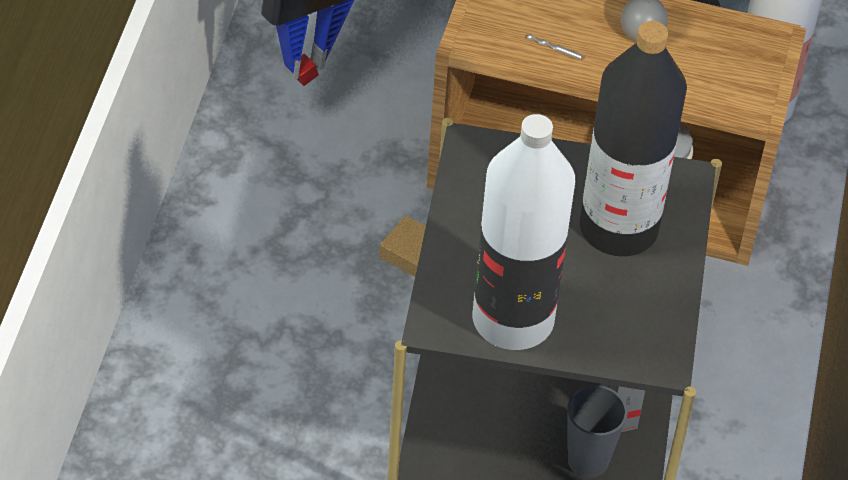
| closer to viewer the bottle at (x=633, y=146) vs the ball at (x=641, y=14) | the bottle |
| the cube at (x=307, y=70) distance from lens | 295 centimetres |
| pixel (x=165, y=262) depth (from camera) | 293 centimetres |
| pixel (x=79, y=98) or pixel (x=590, y=476) farther away | pixel (x=79, y=98) |
| d(pixel (x=469, y=369), the cube at (x=307, y=70)) | 43 centimetres |
